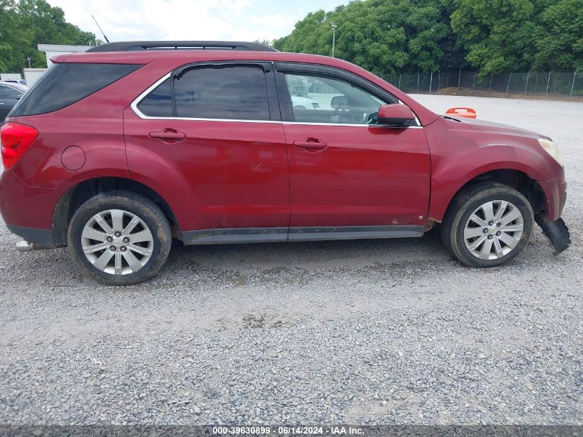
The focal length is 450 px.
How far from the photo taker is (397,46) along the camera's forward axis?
56.1 m

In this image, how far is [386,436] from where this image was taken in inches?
88.0

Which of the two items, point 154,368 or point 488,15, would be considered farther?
point 488,15

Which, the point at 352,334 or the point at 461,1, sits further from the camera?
the point at 461,1

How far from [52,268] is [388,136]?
10.7ft

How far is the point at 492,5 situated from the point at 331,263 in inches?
1982

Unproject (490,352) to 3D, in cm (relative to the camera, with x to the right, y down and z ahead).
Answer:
(128, 86, 290)

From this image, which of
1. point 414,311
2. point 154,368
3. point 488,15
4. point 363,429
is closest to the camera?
point 363,429

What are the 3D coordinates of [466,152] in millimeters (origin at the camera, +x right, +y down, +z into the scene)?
(1525, -579, 3939)

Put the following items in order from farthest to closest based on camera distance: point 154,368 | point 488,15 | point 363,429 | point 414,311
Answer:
point 488,15, point 414,311, point 154,368, point 363,429

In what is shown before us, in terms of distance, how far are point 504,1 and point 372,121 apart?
1944 inches

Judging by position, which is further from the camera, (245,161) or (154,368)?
(245,161)

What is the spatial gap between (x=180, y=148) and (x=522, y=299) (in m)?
2.99

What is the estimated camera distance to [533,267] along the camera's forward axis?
4227mm

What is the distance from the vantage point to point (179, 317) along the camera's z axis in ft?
10.9

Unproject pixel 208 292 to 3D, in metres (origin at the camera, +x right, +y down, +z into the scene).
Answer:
(-0.69, 0.61, 3.73)

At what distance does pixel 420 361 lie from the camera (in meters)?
2.81

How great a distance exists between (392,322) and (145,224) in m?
2.09

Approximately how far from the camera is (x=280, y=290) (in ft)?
12.4

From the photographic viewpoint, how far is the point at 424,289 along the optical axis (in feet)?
12.4

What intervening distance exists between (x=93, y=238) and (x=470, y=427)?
3000 millimetres

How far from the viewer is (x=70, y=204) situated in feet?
12.4

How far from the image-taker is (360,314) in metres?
3.37
